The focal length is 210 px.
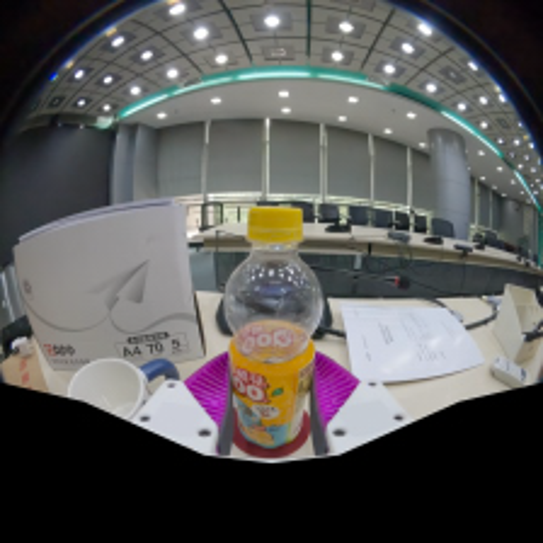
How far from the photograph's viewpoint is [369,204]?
16.037 feet

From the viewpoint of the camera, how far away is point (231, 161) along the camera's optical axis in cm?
434.3

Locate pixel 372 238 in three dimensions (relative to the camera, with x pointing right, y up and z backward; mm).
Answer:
(724, 232, -1400)

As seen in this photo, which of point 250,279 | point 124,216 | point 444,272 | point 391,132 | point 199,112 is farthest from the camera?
point 391,132

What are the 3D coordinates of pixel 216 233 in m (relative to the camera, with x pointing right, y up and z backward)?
(-0.398, 0.269, -1.494)

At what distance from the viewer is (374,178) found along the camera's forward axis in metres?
4.668

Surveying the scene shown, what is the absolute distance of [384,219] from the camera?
14.572ft

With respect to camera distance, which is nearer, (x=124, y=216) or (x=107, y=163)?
(x=124, y=216)

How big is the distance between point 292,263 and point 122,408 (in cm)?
25.4

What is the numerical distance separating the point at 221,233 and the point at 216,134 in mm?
4021

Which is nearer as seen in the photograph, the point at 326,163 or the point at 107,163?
the point at 107,163

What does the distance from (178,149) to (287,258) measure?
214.30 inches

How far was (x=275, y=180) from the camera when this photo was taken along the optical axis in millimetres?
4584

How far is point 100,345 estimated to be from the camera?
0.203 meters

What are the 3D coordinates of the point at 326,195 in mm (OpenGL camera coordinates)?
(1306, 1823, -4768)

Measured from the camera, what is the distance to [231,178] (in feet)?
14.674

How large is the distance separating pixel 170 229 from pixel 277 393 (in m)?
0.194

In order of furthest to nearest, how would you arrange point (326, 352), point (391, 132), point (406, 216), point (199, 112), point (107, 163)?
point (406, 216)
point (391, 132)
point (199, 112)
point (107, 163)
point (326, 352)

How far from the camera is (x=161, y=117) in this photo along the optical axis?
3.125 metres

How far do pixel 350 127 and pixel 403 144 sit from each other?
1797 mm

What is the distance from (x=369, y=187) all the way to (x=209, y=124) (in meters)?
4.282

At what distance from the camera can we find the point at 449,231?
7.851 feet

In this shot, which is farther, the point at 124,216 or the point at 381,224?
the point at 381,224
